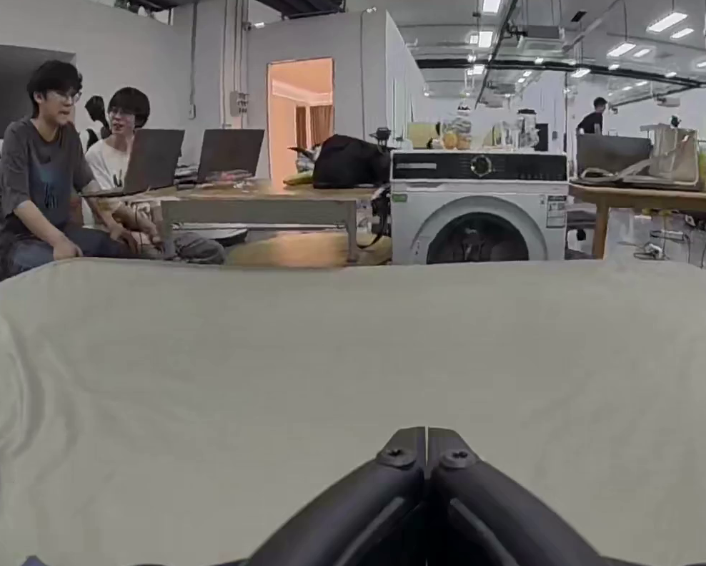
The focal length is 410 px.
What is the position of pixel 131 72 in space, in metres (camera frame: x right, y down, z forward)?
(-3.143, -2.728, 4.586)

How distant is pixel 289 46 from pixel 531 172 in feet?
19.177

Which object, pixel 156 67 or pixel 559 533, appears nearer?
pixel 559 533

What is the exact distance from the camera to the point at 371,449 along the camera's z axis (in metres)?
0.370

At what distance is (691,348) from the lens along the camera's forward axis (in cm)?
44.6

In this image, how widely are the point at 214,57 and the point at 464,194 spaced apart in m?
5.740

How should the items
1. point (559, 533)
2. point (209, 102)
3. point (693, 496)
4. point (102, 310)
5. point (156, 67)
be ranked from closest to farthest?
1. point (559, 533)
2. point (693, 496)
3. point (102, 310)
4. point (156, 67)
5. point (209, 102)

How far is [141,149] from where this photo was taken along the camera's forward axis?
3.932ft

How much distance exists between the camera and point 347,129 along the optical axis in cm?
596.3

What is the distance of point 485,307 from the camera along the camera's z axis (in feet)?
2.276

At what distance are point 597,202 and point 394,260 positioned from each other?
69.9 centimetres

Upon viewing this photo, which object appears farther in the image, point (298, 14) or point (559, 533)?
point (298, 14)

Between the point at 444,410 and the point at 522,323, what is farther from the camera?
the point at 522,323

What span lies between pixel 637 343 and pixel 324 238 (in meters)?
1.618

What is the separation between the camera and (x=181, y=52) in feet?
17.513

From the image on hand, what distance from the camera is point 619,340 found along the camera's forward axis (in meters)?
0.509

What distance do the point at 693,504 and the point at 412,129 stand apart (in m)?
6.961

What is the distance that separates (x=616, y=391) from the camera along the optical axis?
396 mm

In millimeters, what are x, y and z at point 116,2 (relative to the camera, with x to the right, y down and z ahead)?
(-3596, -3808, 4303)

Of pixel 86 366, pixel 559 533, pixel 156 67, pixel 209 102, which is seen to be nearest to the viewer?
pixel 559 533

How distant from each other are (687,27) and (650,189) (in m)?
6.929

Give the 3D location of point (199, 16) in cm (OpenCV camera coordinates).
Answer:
(-255.3, -398.1, 515.0)

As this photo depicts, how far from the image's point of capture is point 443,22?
670.1cm
